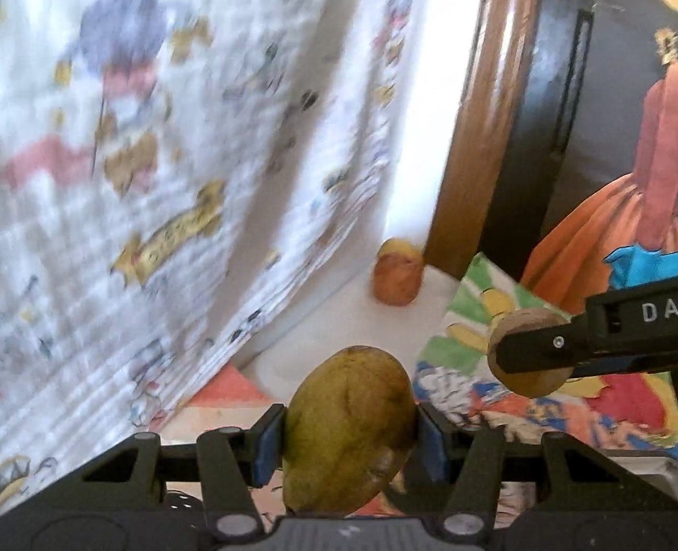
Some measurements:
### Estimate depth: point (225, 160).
7.2 in.

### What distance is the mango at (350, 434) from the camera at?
4.4 in.

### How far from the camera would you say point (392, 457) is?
4.6 in.

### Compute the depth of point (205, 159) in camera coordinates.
6.7 in.

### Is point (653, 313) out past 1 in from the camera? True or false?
True.

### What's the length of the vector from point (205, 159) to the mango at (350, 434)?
5.4 in.

